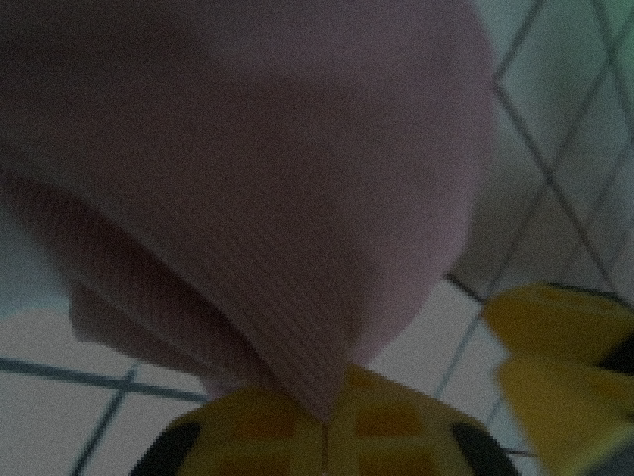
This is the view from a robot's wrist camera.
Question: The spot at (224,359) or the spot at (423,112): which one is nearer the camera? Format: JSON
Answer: {"estimate": "spot at (224,359)"}

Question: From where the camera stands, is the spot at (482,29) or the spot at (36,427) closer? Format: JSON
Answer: {"estimate": "spot at (36,427)"}

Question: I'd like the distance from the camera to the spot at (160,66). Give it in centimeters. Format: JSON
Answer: {"estimate_cm": 11.0}

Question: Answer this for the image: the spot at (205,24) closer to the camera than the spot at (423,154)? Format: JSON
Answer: {"estimate": true}

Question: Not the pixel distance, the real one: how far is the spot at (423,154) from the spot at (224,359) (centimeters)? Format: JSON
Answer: {"estimate_cm": 13.7}

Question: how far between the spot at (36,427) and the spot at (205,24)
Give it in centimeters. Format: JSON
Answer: {"estimate_cm": 13.6}

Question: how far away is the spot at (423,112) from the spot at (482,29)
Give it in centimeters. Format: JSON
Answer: {"estimate_cm": 5.9}

